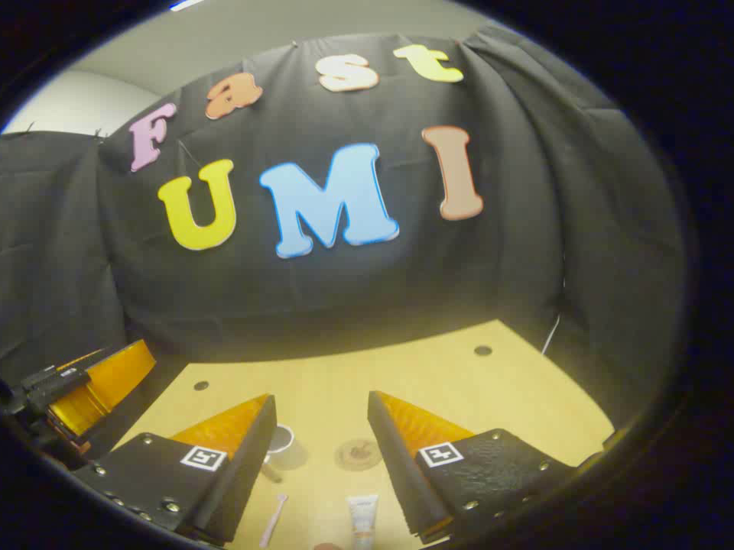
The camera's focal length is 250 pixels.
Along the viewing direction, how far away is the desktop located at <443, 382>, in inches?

19.8 inches.

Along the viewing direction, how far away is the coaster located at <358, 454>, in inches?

12.6 inches.

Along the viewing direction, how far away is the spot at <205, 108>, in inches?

20.8 inches.

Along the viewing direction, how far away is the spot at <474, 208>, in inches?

26.3 inches.

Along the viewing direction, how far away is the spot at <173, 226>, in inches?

24.1 inches.

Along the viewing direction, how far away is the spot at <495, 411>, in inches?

14.5 inches.

